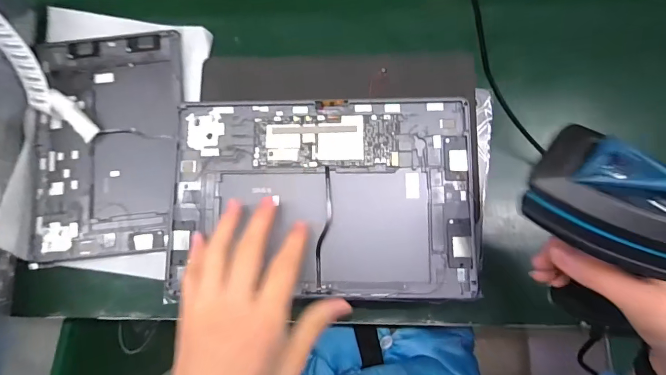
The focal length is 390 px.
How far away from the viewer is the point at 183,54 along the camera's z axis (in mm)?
453

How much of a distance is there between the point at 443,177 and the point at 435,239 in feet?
0.171

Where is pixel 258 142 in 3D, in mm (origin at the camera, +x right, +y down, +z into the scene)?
(-65, -39, 342)

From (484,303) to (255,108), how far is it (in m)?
0.299

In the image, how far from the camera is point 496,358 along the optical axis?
3.447 ft

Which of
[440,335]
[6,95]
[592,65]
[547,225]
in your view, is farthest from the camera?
[592,65]

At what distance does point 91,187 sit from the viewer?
17.04 inches

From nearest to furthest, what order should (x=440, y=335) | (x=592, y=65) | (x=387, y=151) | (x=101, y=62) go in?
1. (x=387, y=151)
2. (x=101, y=62)
3. (x=440, y=335)
4. (x=592, y=65)

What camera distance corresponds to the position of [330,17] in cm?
50.6

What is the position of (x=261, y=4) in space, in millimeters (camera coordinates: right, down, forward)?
(-89, -230, 492)

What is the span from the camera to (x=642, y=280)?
222 mm

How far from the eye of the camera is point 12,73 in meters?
0.415

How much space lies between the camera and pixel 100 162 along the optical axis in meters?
0.439

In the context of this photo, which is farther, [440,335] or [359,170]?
[440,335]

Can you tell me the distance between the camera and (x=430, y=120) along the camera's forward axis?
33.9cm

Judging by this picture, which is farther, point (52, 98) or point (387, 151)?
point (52, 98)

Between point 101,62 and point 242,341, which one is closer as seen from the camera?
point 242,341

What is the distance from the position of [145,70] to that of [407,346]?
0.468 m

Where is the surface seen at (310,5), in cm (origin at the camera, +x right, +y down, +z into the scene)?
(-2.9, -23.3, 50.1)

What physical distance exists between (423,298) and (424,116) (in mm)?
153

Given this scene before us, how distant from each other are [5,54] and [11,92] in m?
0.039

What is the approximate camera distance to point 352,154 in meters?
0.336
